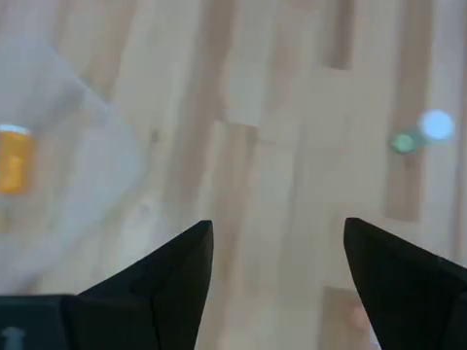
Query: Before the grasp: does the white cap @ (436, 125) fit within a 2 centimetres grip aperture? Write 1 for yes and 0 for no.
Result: 0
